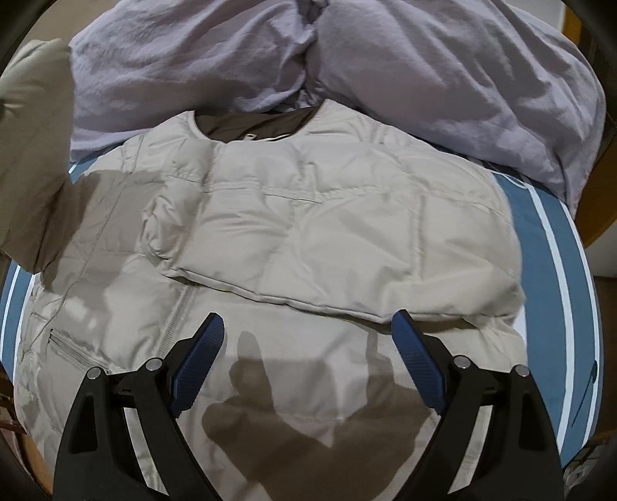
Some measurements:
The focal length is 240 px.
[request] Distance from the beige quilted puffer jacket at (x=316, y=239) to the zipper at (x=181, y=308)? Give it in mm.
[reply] 107 mm.
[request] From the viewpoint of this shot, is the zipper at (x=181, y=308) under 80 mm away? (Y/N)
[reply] N.
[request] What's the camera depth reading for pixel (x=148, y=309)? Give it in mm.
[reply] 137 mm.
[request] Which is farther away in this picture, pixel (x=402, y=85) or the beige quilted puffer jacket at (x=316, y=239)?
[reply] Pixel (x=402, y=85).
